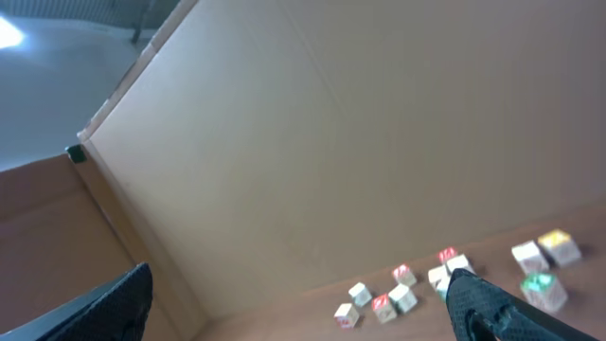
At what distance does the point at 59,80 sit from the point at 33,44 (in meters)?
0.325

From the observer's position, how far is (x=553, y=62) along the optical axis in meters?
0.460

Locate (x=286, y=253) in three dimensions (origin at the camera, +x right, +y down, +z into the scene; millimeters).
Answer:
(-37, 226, 831)

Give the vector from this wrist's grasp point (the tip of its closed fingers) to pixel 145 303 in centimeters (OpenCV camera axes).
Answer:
(-4.6, 0.5, -0.3)

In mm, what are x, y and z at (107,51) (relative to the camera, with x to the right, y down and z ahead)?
(-1824, -1118, 2882)

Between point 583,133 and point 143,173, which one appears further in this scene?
point 143,173

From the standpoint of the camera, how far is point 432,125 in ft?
1.855

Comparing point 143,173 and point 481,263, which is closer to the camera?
point 481,263

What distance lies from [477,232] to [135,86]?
94.2cm

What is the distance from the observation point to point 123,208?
1.046m

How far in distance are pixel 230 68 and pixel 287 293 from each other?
24.58 inches

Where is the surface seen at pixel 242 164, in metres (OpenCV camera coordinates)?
(-0.148, -0.014, 0.798)

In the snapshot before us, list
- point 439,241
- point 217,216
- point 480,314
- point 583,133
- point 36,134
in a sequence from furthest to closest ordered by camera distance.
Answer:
point 36,134 > point 217,216 > point 439,241 > point 583,133 > point 480,314

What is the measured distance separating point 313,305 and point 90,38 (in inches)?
127.44

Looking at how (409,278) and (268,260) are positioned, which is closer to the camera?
(409,278)

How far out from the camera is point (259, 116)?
0.728 meters

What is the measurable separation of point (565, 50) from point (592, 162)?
179 millimetres

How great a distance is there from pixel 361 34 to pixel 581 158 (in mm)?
416

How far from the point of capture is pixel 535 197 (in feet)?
1.729

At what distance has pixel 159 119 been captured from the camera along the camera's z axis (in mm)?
886

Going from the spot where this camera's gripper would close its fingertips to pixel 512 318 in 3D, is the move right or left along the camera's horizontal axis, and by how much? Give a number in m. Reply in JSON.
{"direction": "right", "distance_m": 0.047}

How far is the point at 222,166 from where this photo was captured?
0.832 meters

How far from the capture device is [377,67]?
57.6 cm

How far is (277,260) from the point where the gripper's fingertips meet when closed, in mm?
791

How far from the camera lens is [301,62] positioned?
0.639 m

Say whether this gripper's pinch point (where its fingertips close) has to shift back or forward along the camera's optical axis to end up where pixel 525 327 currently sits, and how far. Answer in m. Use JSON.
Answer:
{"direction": "back", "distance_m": 0.031}

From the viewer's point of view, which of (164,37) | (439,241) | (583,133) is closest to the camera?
(583,133)
